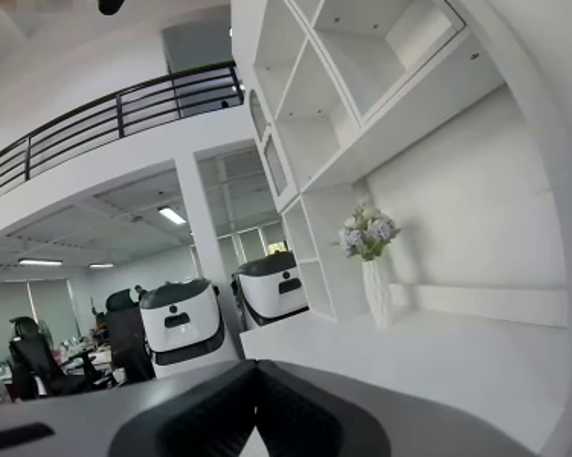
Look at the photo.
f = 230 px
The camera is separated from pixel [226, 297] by 2.09 m.
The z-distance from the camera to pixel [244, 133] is 2.38 m.
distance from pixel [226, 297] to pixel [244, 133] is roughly 1.73 m
